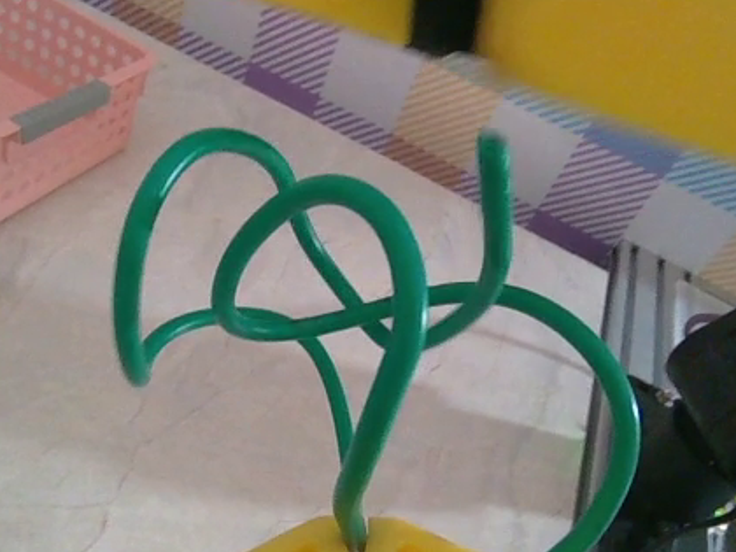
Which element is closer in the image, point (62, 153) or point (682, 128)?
point (682, 128)

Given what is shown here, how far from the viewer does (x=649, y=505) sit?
0.430 m

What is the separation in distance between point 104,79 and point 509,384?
348 mm

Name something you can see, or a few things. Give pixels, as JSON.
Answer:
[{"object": "green cable", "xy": [379, 437]}]

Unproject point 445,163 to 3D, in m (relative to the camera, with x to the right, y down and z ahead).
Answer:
(0.083, -0.119, 0.738)

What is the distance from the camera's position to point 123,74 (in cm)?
46.9

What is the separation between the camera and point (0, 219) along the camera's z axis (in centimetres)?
44.0

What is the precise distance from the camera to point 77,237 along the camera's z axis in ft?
1.502

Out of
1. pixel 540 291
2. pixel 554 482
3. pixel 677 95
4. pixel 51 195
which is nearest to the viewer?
pixel 677 95

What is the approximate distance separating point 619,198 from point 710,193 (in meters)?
0.082

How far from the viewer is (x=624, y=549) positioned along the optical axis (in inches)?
16.36

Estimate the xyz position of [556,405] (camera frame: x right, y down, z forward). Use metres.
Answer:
(0.136, 0.094, 0.496)

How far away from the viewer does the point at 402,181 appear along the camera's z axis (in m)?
0.650

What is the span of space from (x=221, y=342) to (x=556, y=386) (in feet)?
0.817

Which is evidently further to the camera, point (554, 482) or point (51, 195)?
point (51, 195)

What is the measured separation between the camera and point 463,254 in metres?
0.597

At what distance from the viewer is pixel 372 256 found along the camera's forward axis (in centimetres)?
55.2

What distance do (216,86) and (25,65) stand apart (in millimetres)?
174
